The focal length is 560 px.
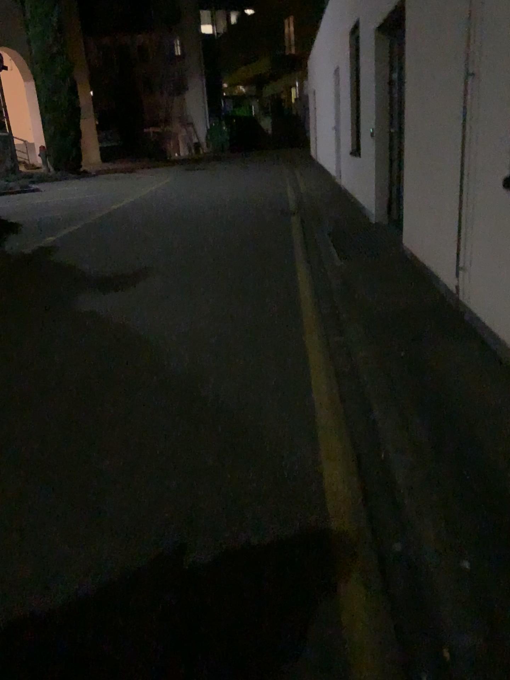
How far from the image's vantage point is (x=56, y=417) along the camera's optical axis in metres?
2.86

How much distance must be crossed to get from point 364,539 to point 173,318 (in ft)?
8.52

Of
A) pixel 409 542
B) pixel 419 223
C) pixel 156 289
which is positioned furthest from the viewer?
pixel 156 289

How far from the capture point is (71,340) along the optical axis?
12.7 ft

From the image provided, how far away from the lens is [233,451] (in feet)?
8.08

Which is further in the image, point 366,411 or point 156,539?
point 366,411

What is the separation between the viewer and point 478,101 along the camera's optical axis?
305cm

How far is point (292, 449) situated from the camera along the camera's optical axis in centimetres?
246

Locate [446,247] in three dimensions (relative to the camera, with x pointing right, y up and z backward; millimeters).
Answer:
(1308, 581, -3820)

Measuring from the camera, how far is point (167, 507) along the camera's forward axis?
2.12m

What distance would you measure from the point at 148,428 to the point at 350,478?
1013 mm

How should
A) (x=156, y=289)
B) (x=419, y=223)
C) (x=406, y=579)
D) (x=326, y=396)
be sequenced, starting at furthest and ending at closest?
1. (x=156, y=289)
2. (x=419, y=223)
3. (x=326, y=396)
4. (x=406, y=579)

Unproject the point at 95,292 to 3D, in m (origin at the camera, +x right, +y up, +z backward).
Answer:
(-1.37, 0.35, -4.88)

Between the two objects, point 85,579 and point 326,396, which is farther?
point 326,396

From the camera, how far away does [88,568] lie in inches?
72.4

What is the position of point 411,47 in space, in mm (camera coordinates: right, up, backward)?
(1179, 2127, -4199)

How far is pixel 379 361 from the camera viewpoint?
10.7ft

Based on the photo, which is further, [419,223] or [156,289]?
[156,289]

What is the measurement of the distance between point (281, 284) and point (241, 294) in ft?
1.35

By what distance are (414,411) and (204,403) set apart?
1.04 metres

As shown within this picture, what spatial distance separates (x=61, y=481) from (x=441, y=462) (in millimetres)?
1549

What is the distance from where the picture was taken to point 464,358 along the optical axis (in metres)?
3.11

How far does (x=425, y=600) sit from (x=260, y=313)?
9.09 ft
